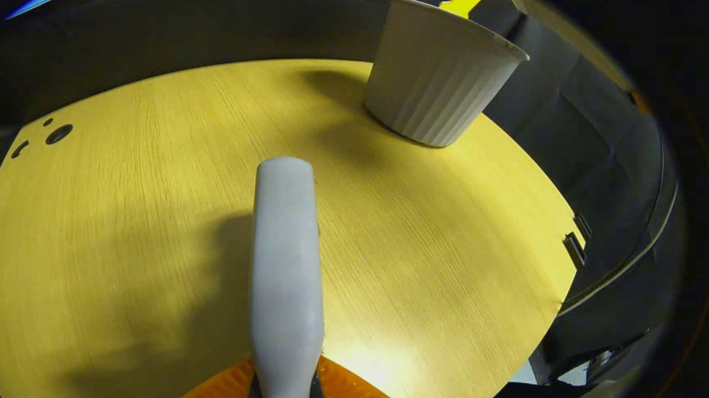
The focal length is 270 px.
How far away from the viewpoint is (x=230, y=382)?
8.0 cm

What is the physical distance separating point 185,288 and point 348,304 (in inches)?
4.88

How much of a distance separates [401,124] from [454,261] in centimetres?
21.6

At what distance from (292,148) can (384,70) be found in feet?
0.605

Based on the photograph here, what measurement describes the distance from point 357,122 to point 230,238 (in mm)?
250

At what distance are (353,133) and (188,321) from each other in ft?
0.975

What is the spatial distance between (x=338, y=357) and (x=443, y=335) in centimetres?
10.1

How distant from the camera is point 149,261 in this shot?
0.147 metres

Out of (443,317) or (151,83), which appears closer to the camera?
(443,317)

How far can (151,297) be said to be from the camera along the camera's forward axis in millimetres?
132

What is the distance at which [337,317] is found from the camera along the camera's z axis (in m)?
0.175

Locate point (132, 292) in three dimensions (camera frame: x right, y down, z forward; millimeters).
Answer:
(-157, 72, 127)

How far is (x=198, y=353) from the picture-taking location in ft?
0.407

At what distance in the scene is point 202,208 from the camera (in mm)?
194

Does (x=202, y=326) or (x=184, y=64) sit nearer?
(x=202, y=326)

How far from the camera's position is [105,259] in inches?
5.15

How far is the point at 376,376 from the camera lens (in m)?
0.157

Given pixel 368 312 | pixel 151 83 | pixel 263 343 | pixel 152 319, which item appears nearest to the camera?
pixel 263 343

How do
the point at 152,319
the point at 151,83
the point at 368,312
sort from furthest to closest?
the point at 151,83 > the point at 368,312 > the point at 152,319

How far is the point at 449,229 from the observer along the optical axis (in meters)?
0.282

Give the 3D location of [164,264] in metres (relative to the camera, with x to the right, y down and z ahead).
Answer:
(-0.139, 0.052, 0.151)

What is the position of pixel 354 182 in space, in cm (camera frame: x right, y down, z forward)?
(0.0, -1.9, 27.3)

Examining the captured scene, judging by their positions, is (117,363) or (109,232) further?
(109,232)
